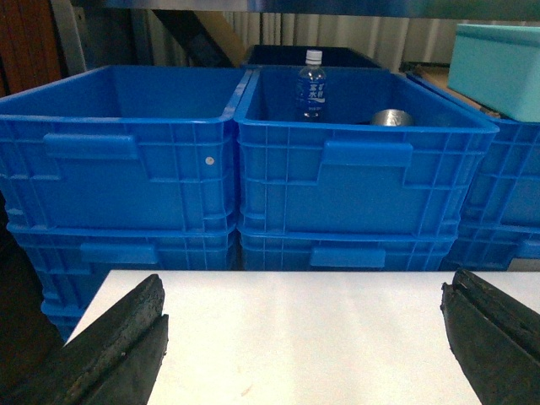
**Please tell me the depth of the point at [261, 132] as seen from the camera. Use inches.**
15.5 in

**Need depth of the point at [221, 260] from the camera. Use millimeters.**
492 mm

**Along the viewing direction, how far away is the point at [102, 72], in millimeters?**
674 mm

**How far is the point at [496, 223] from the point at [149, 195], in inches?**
19.5 in

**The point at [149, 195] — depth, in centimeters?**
43.3 cm

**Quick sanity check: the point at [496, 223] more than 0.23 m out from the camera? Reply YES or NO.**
YES

